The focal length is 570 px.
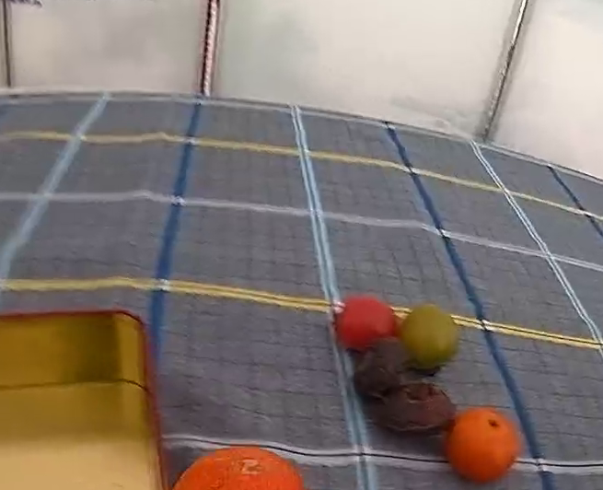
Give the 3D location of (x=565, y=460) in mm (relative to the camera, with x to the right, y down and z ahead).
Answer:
(153, 112, 278)

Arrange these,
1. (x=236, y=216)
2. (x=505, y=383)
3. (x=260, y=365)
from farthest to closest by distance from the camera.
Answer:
(x=236, y=216) → (x=505, y=383) → (x=260, y=365)

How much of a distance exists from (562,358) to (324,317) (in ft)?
0.554

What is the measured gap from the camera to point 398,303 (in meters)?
0.364

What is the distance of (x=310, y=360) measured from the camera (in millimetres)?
305

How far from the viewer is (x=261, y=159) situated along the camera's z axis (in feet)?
1.648

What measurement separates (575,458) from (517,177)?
38.3 cm

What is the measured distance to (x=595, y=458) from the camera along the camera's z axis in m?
0.284

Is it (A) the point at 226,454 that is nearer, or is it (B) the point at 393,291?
(A) the point at 226,454

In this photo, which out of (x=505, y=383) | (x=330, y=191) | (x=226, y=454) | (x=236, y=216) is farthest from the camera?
(x=330, y=191)

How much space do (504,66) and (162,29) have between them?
588 mm

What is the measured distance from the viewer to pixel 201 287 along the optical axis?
1.104 ft

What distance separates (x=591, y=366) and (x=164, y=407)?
0.943ft

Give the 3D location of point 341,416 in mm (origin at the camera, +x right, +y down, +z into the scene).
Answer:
(21, 85, 275)

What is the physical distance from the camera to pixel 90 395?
0.253 metres

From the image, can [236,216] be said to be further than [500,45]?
No

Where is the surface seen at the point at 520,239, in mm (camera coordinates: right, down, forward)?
(194, -12, 479)

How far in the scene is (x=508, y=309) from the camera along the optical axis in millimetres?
386

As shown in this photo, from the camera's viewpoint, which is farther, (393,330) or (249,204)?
(249,204)

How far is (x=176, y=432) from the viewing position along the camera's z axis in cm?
24.8

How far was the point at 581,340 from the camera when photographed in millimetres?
375

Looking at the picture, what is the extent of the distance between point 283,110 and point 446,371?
15.28 inches

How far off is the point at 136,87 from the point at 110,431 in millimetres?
875
